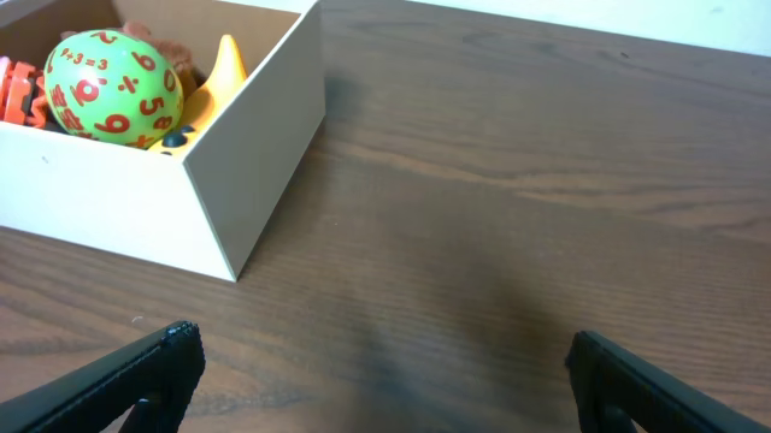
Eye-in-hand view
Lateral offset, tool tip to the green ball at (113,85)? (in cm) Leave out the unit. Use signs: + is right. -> -13.6
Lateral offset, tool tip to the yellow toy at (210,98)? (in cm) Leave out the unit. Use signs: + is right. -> -11.7
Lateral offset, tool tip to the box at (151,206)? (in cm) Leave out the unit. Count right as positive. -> -11.7
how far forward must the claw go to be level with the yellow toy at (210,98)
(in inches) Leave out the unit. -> 7.8
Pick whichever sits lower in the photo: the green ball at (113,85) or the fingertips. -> The fingertips.
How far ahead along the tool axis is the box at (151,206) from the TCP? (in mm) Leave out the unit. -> 107
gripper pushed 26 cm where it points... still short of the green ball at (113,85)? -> Nope.
